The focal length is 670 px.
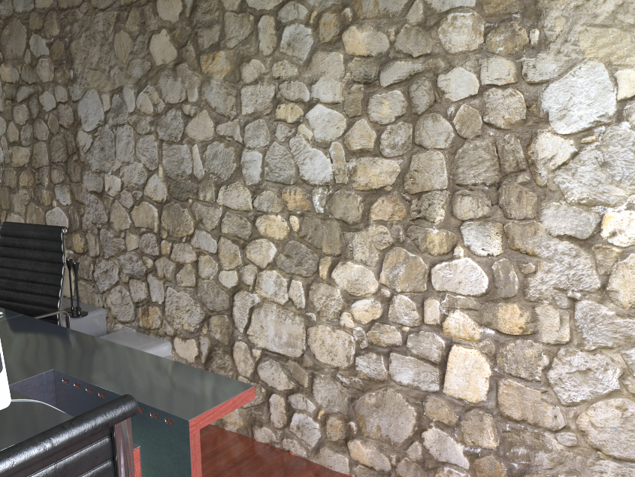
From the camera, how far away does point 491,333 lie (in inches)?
94.7

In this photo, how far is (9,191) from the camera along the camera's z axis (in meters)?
4.13

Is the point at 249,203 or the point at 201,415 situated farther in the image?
the point at 249,203

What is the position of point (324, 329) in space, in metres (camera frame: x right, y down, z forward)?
(0.03, 0.38, 2.83)

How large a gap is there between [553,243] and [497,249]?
19 cm

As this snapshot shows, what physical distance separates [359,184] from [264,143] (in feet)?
1.64

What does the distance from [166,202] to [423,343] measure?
1.48 metres

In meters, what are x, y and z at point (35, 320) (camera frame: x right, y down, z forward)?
(-1.12, 0.32, 2.64)

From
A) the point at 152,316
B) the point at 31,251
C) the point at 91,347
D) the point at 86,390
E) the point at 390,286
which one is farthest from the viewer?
the point at 152,316

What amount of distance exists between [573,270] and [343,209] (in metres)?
0.90

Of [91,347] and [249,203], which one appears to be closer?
[91,347]

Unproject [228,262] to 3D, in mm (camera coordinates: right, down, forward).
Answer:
(-418, 113, 3107)

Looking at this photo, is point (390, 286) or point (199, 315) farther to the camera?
point (199, 315)

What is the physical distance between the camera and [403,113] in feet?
8.06

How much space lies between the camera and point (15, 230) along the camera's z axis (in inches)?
125

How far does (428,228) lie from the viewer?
2.46m

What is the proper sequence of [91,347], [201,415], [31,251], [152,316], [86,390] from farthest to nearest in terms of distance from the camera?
[152,316], [31,251], [91,347], [86,390], [201,415]

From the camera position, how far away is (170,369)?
2.13 meters

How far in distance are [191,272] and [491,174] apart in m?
1.60

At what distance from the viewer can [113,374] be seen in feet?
6.87

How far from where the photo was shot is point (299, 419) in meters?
3.00

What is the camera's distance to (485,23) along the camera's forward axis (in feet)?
7.26

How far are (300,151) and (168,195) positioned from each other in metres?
0.86
